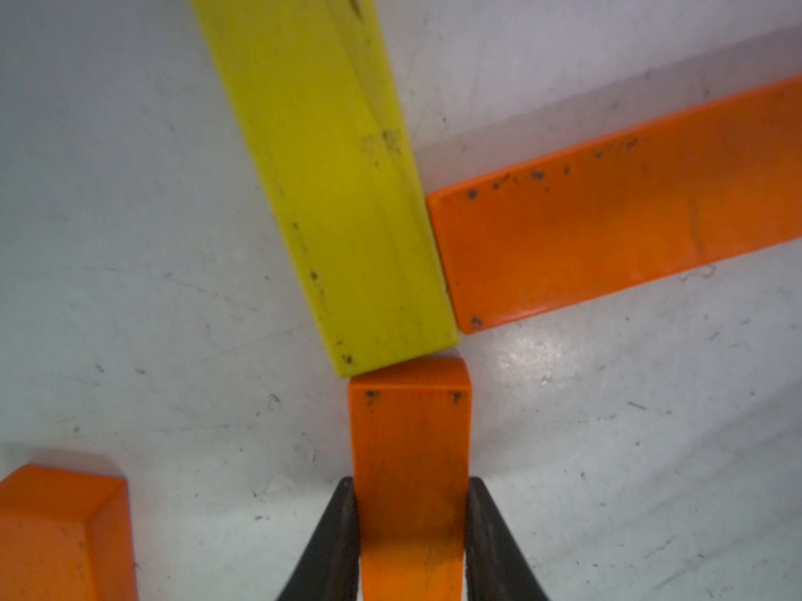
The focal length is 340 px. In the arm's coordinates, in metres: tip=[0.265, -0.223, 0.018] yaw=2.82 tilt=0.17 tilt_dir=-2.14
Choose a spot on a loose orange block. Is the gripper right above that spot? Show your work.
Loose orange block: pixel (54, 536)
Where the gripper would land: (406, 493)
Offset right in the image ≈ -0.092 m
Offset up in the image ≈ -0.003 m
Image right, in the arm's axes = (cos(yaw), sin(yaw)) = (cos(2.82), sin(2.82)) = (-0.949, 0.316)
Image up, in the arm's axes = (-sin(yaw), cos(yaw)) = (-0.316, -0.949)
Move = offset right * image right + offset up * image up = -0.092 * (-0.949, 0.316) + (-0.003) * (-0.316, -0.949) = (0.088, -0.026) m
Goal = tip + move = (0.265, -0.223) + (0.088, -0.026) = (0.353, -0.249) m
Length of the move = sqrt(0.088^2 + (-0.026)^2) = 0.092 m
Lined up (within 0.02 m)? 0.092 >= 0.02, so no
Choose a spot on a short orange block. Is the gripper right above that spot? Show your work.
Short orange block: pixel (411, 442)
Where the gripper would land: (406, 493)
Offset right in the image ≈ 0.002 m
Offset up in the image ≈ 0.024 m
Image right, in the arm's axes = (cos(yaw), sin(yaw)) = (cos(2.82), sin(2.82)) = (-0.949, 0.316)
Image up, in the arm's axes = (-sin(yaw), cos(yaw)) = (-0.316, -0.949)
Move = offset right * image right + offset up * image up = 0.002 * (-0.949, 0.316) + 0.024 * (-0.316, -0.949) = (-0.009, -0.022) m
Goal = tip + move = (0.265, -0.223) + (-0.009, -0.022) = (0.256, -0.245) m
Length of the move = sqrt((-0.009)^2 + (-0.022)^2) = 0.024 m
Lined up (within 0.02 m)? 0.024 >= 0.02, so no
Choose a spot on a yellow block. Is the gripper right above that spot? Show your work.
Yellow block: pixel (341, 198)
Where the gripper would land: (406, 493)
Offset right in the image ≈ -0.011 m
Offset up in the image ≈ 0.075 m
Image right, in the arm's axes = (cos(yaw), sin(yaw)) = (cos(2.82), sin(2.82)) = (-0.949, 0.316)
Image up, in the arm's axes = (-sin(yaw), cos(yaw)) = (-0.316, -0.949)
Move = offset right * image right + offset up * image up = -0.011 * (-0.949, 0.316) + 0.075 * (-0.316, -0.949) = (-0.013, -0.075) m
Goal = tip + move = (0.265, -0.223) + (-0.013, -0.075) = (0.252, -0.298) m
Length of the move = sqrt((-0.013)^2 + (-0.075)^2) = 0.076 m
Lined up (within 0.02 m)? 0.076 >= 0.02, so no
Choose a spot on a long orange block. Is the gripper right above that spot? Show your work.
Long orange block: pixel (638, 208)
Where the gripper would land: (406, 493)
Offset right in the image ≈ 0.044 m
Offset up in the image ≈ 0.073 m
Image right, in the arm's axes = (cos(yaw), sin(yaw)) = (cos(2.82), sin(2.82)) = (-0.949, 0.316)
Image up, in the arm's axes = (-sin(yaw), cos(yaw)) = (-0.316, -0.949)
Move = offset right * image right + offset up * image up = 0.044 * (-0.949, 0.316) + 0.073 * (-0.316, -0.949) = (-0.065, -0.055) m
Goal = tip + move = (0.265, -0.223) + (-0.065, -0.055) = (0.200, -0.278) m
Length of the move = sqrt((-0.065)^2 + (-0.055)^2) = 0.085 m
Lined up (within 0.02 m)? 0.085 >= 0.02, so no
